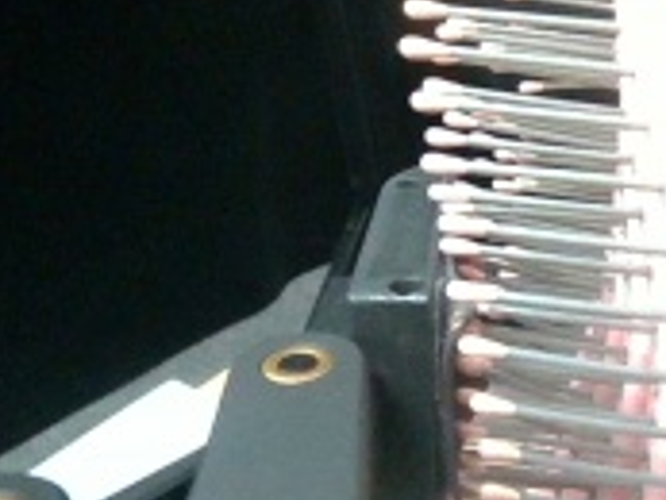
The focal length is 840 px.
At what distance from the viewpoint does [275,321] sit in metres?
1.628

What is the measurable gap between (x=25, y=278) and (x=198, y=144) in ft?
1.087

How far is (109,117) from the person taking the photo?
134.5 cm

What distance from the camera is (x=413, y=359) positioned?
0.252 ft

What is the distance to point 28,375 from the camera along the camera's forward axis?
141.7 cm

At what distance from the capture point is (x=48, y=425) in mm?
1473

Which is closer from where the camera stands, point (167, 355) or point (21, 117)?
point (21, 117)

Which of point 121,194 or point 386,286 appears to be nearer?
point 386,286

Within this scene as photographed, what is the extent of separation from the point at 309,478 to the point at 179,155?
140.3cm

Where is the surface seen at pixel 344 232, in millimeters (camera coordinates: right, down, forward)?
(29, -36, 1674)

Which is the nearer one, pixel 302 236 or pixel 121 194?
pixel 121 194

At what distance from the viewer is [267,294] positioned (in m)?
1.638

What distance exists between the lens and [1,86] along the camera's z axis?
4.072 ft

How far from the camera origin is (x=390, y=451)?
0.262 feet

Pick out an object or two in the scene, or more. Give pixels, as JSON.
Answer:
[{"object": "hairbrush", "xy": [633, 305]}]

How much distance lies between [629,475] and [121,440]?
0.589 meters

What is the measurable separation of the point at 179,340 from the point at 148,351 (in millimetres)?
55

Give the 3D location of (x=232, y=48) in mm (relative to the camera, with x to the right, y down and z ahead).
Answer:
(-161, -339, 1429)
